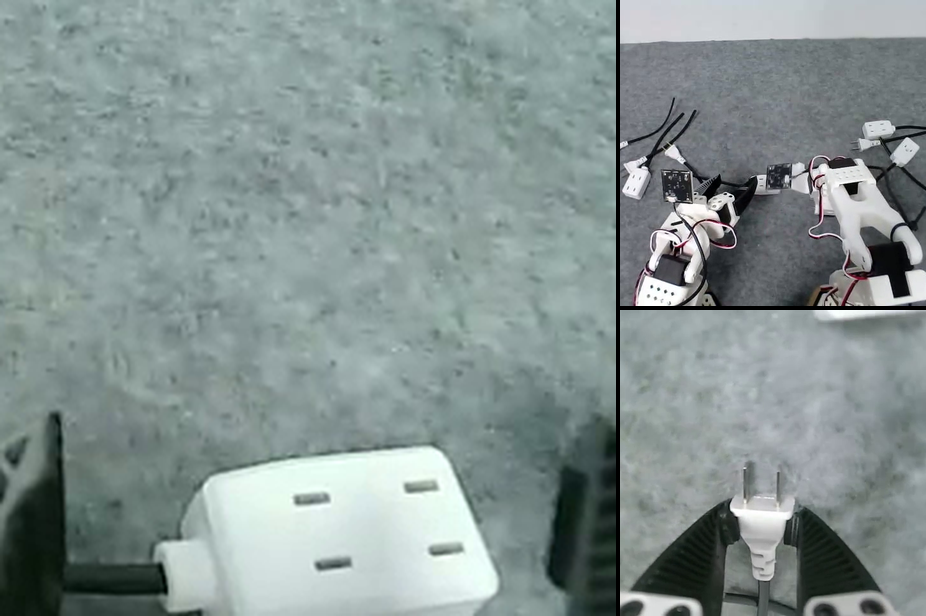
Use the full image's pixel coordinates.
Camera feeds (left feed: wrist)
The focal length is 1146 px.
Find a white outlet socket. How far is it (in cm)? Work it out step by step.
Location: (334, 550)
Edge pixels: (164, 580), (477, 530)
Apparent size = sqrt((477 - 164)^2 + (580 - 530)^2) = 317 px
Actual size ≈ 5.5 cm
Depth = focal length * actual size / apparent size = 1146 * 5.5 / 317 = 19.9 cm
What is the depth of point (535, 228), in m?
0.283
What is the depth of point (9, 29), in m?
0.277
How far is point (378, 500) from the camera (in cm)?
19.8
